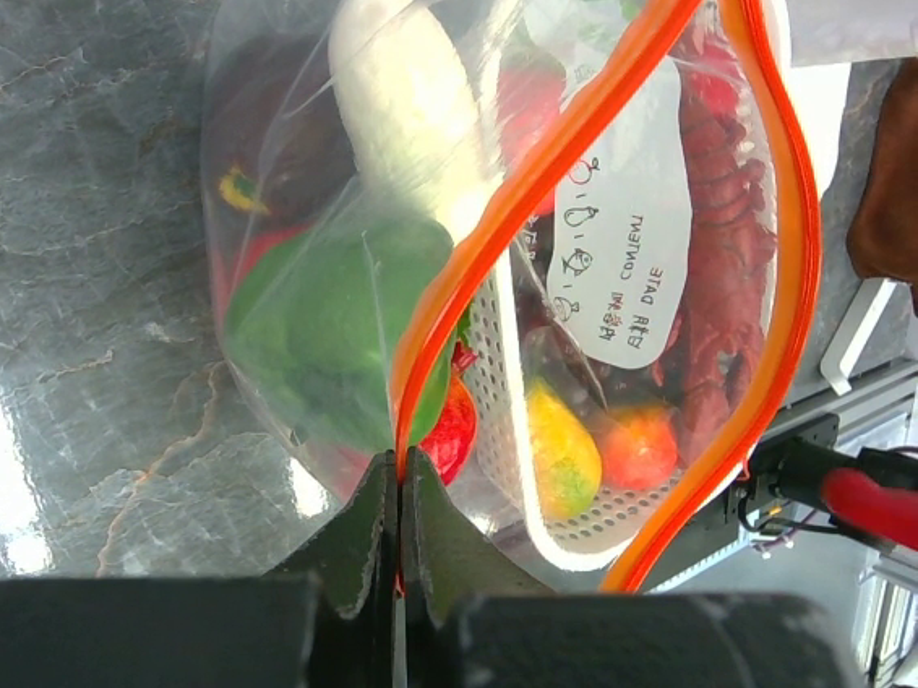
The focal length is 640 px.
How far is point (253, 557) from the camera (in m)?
0.378
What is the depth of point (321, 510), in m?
0.394
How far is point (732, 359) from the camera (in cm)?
38.9
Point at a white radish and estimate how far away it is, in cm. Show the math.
Position in the image: (396, 91)
Edges: (349, 136), (472, 96)
Apparent span = √((472 - 349)² + (136 - 96)²) = 129 px
Actual span ≈ 4.9 cm
Depth = focal length × actual span / apparent span = 640 × 4.9 / 129 = 24.3 cm
